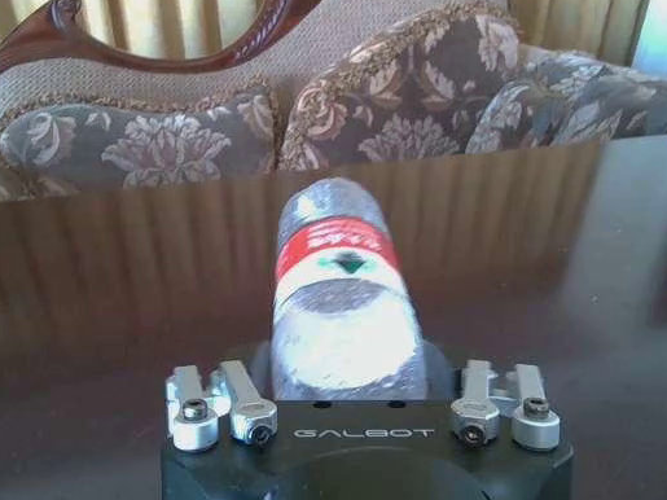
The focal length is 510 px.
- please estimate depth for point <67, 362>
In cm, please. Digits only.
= 25.6
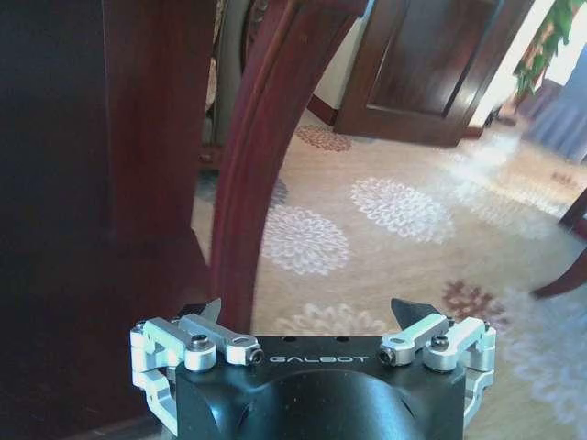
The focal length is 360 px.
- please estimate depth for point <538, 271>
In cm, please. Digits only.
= 130.9
